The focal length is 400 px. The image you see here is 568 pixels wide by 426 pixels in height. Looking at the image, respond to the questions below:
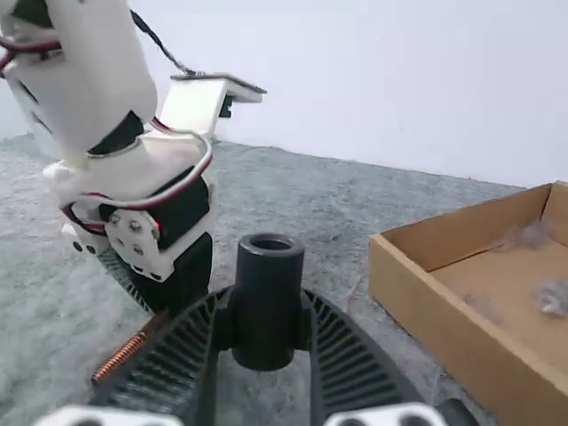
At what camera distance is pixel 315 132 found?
45.8cm

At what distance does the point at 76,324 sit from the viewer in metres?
0.233

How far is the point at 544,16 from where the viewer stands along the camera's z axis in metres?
0.318

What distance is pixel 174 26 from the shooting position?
477 millimetres

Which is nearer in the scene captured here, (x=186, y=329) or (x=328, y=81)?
(x=186, y=329)

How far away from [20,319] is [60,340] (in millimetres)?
37

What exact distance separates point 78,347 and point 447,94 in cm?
35.8

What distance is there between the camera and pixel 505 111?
0.362 metres

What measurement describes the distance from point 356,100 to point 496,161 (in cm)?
14.8

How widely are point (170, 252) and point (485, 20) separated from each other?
324 mm

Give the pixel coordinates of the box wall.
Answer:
(444, 303)

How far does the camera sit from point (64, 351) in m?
0.216

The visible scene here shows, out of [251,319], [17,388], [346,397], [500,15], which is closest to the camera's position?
[346,397]

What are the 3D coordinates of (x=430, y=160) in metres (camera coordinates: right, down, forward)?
(0.150, -0.053, 0.414)

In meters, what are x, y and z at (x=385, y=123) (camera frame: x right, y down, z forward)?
(0.105, -0.093, 0.418)

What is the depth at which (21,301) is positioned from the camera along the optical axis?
0.832 feet

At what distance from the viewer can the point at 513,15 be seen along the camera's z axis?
0.326 m

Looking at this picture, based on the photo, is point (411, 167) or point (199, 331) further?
point (411, 167)
